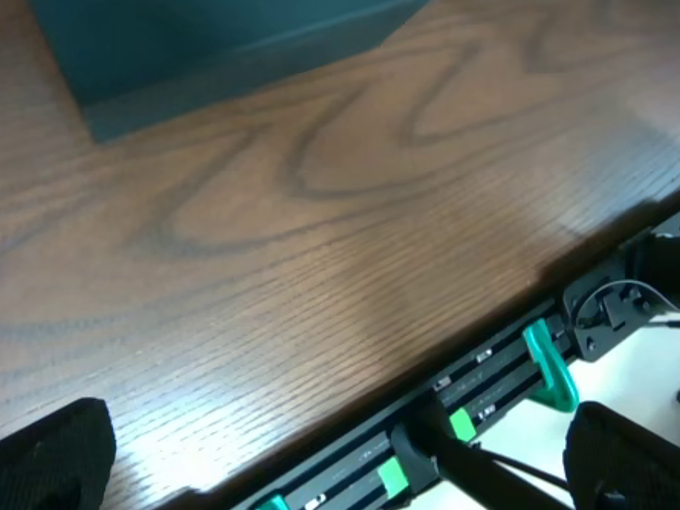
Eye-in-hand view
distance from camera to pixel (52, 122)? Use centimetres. 28.3 cm.
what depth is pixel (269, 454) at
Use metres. 0.333 m.
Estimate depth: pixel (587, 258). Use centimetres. 43.7 cm.
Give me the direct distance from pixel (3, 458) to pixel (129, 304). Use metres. 0.246 m.
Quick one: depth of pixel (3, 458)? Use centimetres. 6.8 cm.
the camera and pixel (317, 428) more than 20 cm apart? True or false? True.
